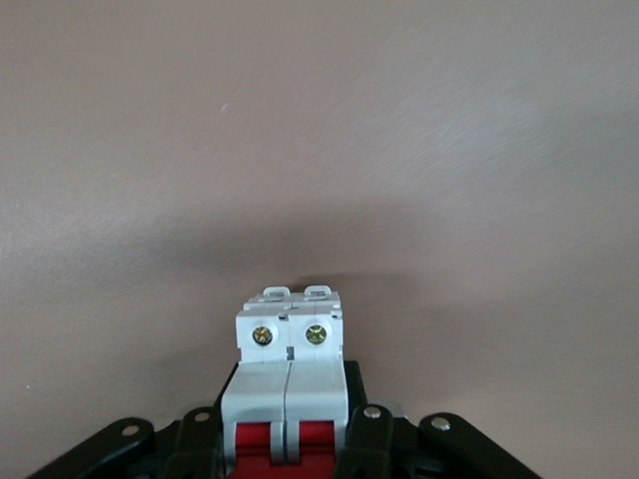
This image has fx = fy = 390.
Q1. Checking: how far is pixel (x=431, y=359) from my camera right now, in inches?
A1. Close to 7.1 inches.

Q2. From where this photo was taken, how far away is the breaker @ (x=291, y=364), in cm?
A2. About 13.6 centimetres from the camera.

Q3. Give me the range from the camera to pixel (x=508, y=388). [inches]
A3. I'd say 7.1 inches.

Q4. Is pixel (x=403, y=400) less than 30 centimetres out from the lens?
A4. Yep

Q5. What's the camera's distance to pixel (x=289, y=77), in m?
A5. It's roughly 0.171 metres from the lens.

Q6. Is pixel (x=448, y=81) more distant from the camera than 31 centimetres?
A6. Nope

